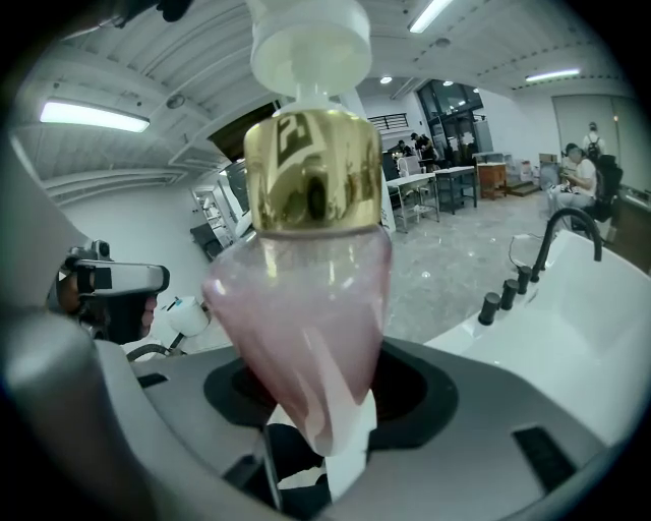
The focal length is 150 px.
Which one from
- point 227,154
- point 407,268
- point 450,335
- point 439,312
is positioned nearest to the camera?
point 450,335

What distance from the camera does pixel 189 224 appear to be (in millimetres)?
2620

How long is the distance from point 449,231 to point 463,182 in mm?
1569

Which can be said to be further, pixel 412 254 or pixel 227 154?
pixel 227 154

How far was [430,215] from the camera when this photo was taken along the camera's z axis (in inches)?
100.06

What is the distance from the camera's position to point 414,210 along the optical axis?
230.8 cm

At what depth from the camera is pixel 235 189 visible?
2.185m

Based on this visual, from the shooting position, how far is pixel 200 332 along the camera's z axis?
174.1 cm

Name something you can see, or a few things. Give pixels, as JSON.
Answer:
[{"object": "bottle", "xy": [304, 304]}, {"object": "bathtub", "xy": [584, 304]}]

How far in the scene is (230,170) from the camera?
2.076 metres

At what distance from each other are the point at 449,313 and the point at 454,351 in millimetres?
853

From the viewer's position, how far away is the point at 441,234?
1855 millimetres

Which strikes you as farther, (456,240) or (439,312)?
(456,240)

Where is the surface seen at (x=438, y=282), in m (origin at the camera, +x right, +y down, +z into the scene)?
(0.991, 0.193, 1.210)

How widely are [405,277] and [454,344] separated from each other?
122.7 centimetres

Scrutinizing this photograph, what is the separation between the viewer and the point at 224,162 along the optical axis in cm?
300.6

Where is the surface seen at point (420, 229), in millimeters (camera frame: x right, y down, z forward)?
(1462, -501, 2220)

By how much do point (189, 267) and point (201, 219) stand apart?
4.314 feet
